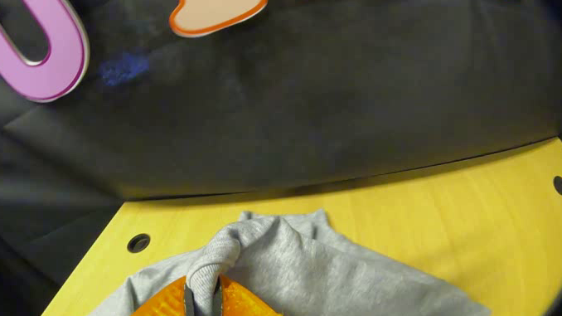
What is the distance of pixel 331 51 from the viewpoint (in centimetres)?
31.5

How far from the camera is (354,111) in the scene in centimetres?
36.4

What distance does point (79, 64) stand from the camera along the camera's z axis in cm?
27.9

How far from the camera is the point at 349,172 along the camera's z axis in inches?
16.82

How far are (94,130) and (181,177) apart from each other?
18.4cm

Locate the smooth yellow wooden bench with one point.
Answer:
(460, 209)

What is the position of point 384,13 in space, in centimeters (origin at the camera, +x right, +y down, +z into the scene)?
(15.0, -20.4, 28.0)

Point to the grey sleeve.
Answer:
[212,267]

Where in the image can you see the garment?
[335,291]

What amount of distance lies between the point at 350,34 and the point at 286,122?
0.167 m

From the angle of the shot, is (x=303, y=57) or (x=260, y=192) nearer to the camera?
(x=303, y=57)

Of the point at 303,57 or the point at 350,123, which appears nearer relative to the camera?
the point at 303,57

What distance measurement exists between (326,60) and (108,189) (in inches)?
19.76

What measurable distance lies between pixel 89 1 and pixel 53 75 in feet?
0.486

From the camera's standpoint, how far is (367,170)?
42.3 cm

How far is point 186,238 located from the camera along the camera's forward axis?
1.442 ft

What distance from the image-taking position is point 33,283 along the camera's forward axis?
0.455 metres

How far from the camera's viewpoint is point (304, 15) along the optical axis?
28.5cm

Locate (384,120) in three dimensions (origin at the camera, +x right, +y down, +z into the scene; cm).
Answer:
(15.4, -6.0, 36.9)
